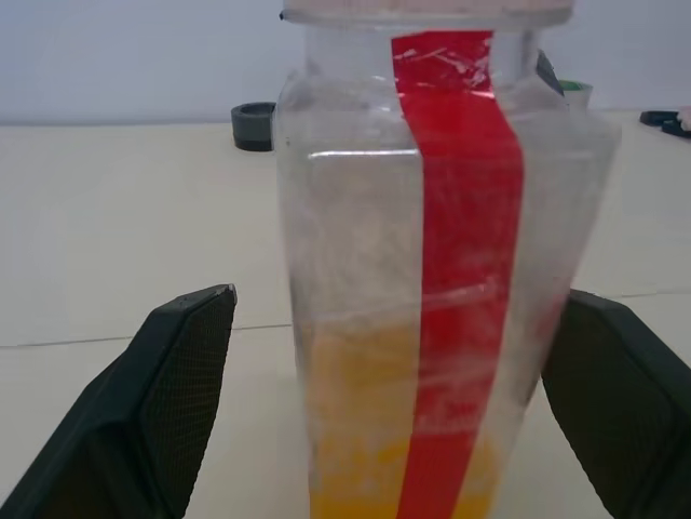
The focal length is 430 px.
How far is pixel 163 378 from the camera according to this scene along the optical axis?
0.207 feet

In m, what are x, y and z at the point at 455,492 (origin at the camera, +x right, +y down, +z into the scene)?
(0.021, 0.046, 0.084)

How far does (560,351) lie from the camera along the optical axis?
8.2 cm

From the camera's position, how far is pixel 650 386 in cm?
6.2

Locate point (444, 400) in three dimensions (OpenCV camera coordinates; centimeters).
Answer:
(1.7, 2.4, 7.4)

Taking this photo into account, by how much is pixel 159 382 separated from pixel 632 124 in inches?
26.01

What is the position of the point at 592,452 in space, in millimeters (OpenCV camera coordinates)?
(44, 34, 75)

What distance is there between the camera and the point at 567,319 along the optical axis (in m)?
0.082

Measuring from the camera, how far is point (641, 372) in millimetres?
63

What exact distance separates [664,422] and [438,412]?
3.3 cm

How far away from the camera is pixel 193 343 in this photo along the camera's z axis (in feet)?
0.243

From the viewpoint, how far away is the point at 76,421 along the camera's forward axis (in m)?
0.057

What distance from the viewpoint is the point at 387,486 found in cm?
8.2

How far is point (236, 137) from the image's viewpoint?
43.7cm
